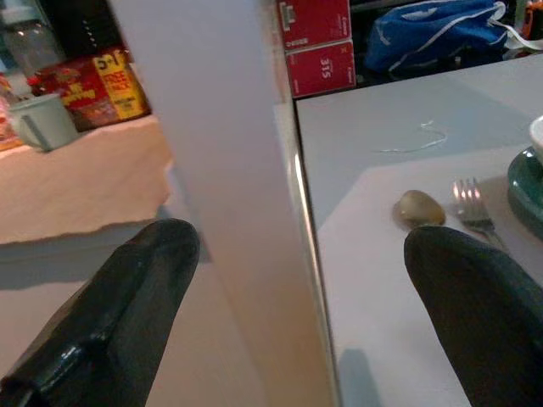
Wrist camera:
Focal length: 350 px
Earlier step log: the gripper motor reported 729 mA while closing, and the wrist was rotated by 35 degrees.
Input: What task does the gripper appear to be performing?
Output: The gripper appears to be open and holding nothing near a white panel, although the exact task is not clear from the image alone.
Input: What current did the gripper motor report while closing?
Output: 729 mA
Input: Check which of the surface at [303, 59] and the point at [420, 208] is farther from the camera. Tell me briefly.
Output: My answer is the surface at [303, 59].
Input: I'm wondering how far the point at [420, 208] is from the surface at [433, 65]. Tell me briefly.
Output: That's roughly 0.600m.
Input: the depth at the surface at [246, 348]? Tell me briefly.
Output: Looks like 0.393m.
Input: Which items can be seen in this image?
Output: A fork, a rounded brownish object, part of a green dish, a pale cup, a red and yellow package, red boxes, a blue bag-like item and a piece of white string are visible.
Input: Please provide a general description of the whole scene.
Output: Two dark gripper fingers extend over pale surfaces, with a tall white panel edged in shiny trim between them. To the right are a fork, a smooth rounded brownish object and part of a dark green dish, with red boxes and a blue bag-like item behind them. To the left, a pale cup stands near a red and yellow package on a tan covering.
